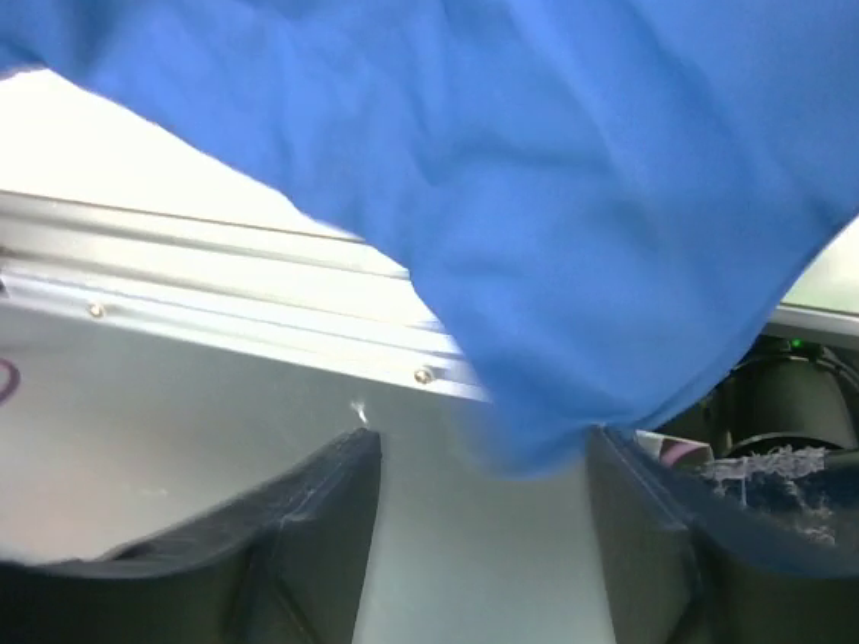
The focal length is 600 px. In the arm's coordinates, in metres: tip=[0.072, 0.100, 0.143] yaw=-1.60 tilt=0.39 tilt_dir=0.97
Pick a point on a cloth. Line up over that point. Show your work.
Cloth: at (603, 177)
Going straight down, the gripper lands at: (574, 234)
Error right in the picture ~ 0.008 m
Error up in the picture ~ 0.022 m
Picture right, in the arm's axes = (cos(yaw), sin(yaw)) = (cos(-1.60), sin(-1.60)) = (-0.029, -1.000)
Picture up, in the arm's axes = (-sin(yaw), cos(yaw)) = (1.000, -0.029)
Move = error right * picture right + error up * picture up = 0.008 * (-0.029, -1.000) + 0.022 * (1.000, -0.029) = (0.022, -0.009) m
Target = tip + move = (0.072, 0.100) + (0.022, -0.009) = (0.094, 0.091) m
Distance to move = sqrt(0.022**2 + (-0.009)**2) = 0.024 m
Already lined up (within 0.02 m)? 0.024 >= 0.02, so no
